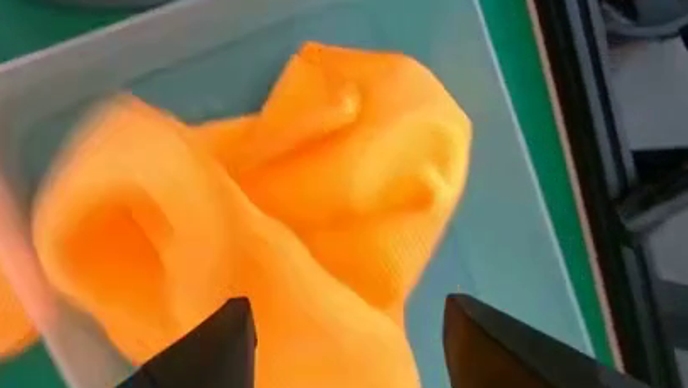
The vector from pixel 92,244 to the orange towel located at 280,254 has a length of 6.3 cm.
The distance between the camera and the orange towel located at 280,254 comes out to 16.2 cm.
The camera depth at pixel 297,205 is 19.1 cm.
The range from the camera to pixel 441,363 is 28.3 cm.
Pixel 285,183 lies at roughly 19.2 cm from the camera.
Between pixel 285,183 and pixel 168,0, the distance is 10.1 cm.
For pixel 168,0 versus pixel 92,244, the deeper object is pixel 168,0.
